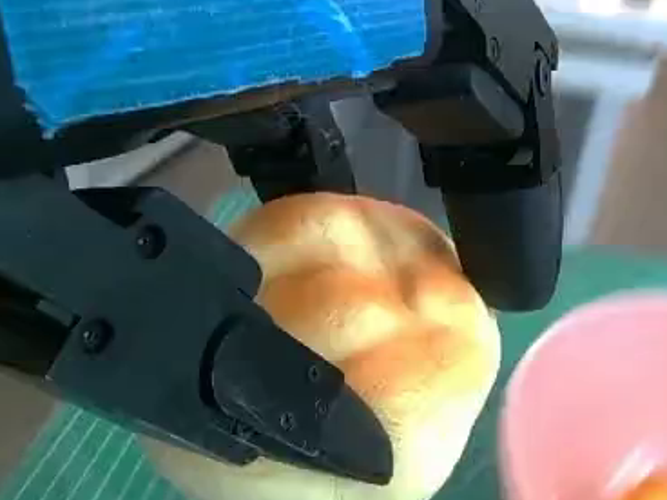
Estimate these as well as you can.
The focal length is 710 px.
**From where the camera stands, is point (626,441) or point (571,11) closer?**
point (626,441)

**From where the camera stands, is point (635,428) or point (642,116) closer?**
point (635,428)

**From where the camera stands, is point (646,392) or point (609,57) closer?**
point (646,392)

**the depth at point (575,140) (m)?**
1.253

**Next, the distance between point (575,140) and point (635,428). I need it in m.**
1.043

